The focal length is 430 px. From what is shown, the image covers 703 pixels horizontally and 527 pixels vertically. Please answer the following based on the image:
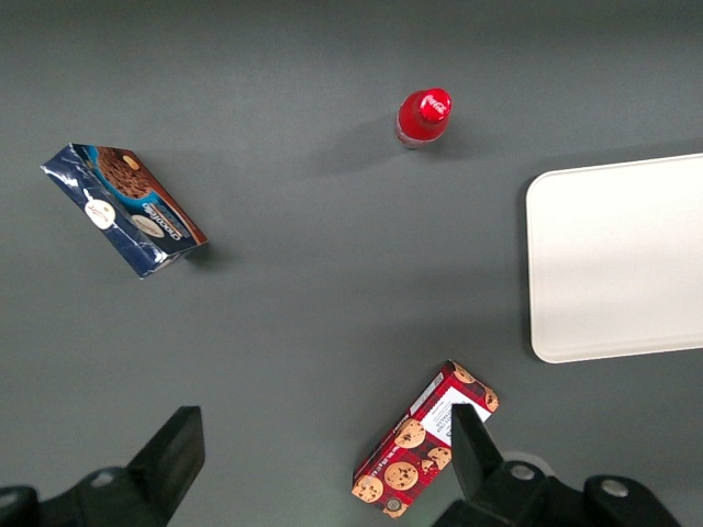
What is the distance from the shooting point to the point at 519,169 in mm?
531

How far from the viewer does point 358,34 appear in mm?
496

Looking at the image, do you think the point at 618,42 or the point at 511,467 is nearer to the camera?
the point at 511,467

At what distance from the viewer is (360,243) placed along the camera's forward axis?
1.793 feet

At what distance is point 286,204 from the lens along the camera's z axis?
53.5 cm

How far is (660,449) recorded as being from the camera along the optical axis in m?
0.612

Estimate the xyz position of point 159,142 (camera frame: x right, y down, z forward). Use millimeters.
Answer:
(-238, -156, 519)

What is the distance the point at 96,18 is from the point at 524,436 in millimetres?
768

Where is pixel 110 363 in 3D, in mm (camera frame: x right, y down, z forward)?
(-331, 128, 574)

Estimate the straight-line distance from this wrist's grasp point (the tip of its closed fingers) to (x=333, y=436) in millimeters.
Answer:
482

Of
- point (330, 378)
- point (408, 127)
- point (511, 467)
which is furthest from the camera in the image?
point (330, 378)

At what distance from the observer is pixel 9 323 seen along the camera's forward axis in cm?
56.1

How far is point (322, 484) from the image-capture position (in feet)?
2.048

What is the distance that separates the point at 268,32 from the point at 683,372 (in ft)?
2.306

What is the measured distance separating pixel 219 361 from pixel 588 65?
0.597m

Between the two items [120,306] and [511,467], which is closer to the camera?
[511,467]

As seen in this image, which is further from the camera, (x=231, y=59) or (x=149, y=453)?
(x=231, y=59)

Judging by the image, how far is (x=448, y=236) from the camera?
54.7 centimetres

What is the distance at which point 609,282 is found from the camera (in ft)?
1.817

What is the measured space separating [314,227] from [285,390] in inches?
9.09

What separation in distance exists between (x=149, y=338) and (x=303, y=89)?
379mm

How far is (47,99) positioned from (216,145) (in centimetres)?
20.4

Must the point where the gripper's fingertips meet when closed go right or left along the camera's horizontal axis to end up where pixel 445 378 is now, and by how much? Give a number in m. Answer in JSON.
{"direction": "right", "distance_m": 0.131}

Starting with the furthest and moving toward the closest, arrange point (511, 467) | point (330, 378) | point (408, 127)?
point (330, 378), point (408, 127), point (511, 467)

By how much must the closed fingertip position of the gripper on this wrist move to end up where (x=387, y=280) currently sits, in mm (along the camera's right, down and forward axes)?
(55, -38, 395)

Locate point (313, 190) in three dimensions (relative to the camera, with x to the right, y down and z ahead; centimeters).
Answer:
(-5.1, -9.8, 53.2)

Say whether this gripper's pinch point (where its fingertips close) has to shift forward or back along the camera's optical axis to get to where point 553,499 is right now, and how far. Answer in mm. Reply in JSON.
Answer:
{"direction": "back", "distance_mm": 65}
